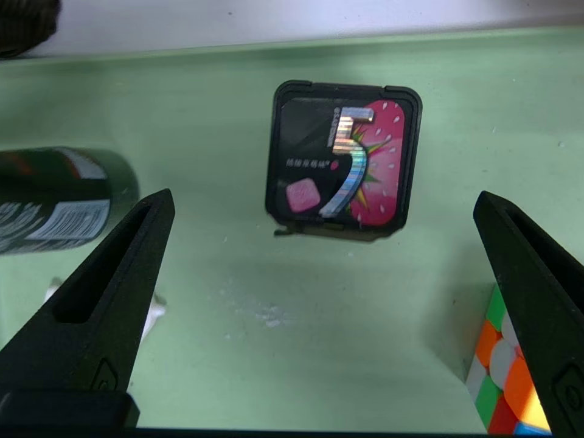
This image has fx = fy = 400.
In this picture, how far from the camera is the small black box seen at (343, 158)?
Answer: 4.4 inches.
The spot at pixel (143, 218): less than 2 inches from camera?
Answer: No.
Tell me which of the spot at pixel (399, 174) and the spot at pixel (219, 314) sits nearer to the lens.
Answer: The spot at pixel (399, 174).
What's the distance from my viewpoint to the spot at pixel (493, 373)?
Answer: 6.5 inches.
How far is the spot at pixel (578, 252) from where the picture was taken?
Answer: 7.0 inches.
